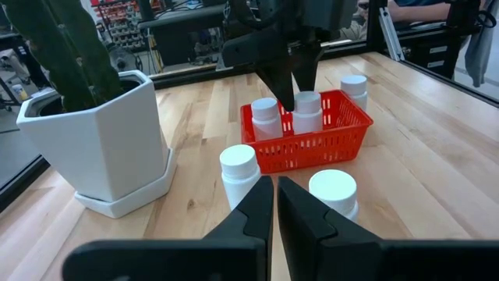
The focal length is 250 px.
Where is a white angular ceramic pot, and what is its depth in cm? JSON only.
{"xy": [101, 144], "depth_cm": 26.6}
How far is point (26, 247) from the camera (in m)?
0.297
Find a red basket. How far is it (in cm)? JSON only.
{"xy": [290, 152], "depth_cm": 31.7}
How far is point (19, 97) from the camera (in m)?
3.064
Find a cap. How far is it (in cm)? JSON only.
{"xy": [331, 183], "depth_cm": 20.6}
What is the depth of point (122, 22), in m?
3.188
